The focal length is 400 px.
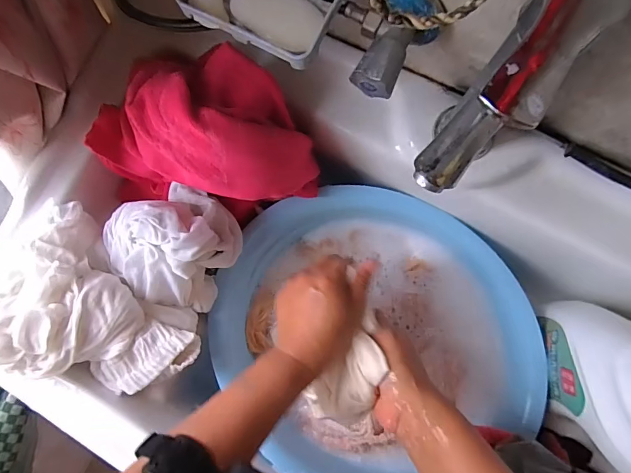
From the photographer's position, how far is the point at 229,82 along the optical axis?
0.37m

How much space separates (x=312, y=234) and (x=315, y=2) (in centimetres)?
28.9

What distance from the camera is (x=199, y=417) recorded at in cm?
31.1

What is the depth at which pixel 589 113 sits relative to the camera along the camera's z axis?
35.7 centimetres

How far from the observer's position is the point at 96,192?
49.0 cm

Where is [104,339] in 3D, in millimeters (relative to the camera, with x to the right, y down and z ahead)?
(-215, 105, 396)

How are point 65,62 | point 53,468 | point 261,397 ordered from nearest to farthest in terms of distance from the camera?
point 261,397
point 65,62
point 53,468

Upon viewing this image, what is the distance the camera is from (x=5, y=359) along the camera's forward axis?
0.37 metres

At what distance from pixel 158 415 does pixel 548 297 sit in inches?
19.61

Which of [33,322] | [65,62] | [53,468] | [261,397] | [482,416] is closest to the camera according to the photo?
[261,397]

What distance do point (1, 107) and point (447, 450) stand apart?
494mm

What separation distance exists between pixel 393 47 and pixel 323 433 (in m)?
0.44

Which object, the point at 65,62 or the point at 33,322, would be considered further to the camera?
the point at 65,62

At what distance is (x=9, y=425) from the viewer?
715 millimetres

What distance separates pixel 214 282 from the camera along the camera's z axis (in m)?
0.48

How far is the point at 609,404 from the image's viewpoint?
1.206ft

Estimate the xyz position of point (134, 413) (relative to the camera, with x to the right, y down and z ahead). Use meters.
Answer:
(-0.204, 0.199, 0.441)

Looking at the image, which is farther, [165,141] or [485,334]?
[485,334]

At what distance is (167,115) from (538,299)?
49.2 cm

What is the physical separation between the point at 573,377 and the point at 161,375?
1.383ft

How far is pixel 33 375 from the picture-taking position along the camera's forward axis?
395 mm

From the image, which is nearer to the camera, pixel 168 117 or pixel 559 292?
pixel 168 117

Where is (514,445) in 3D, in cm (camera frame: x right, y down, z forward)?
(19.6, 20.8, 41.8)
